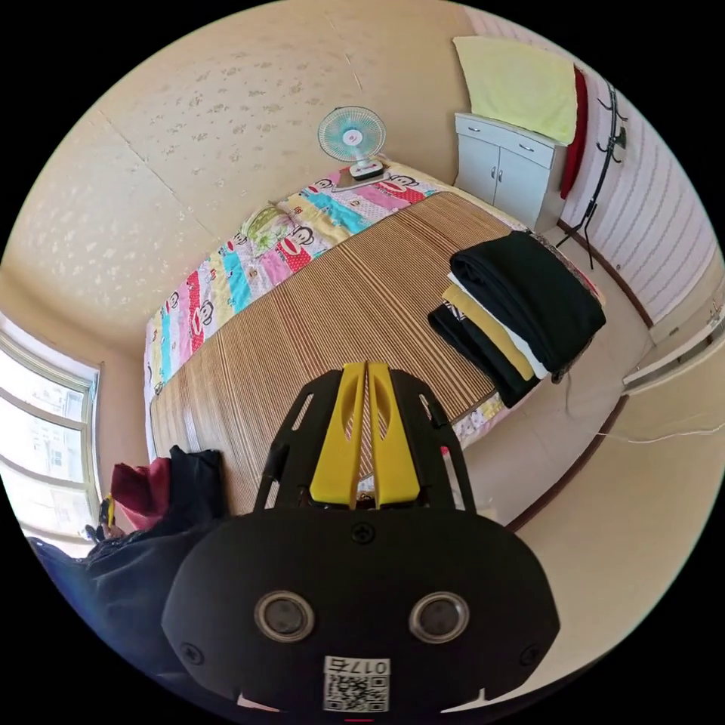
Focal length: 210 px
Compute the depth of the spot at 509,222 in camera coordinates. 72.2 centimeters
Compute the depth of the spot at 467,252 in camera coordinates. 44.0 centimeters
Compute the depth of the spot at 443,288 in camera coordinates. 72.4 centimeters
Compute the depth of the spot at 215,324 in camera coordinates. 99.4 centimeters
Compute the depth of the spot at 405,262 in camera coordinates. 80.1 centimeters
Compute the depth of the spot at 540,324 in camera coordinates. 38.8 centimeters
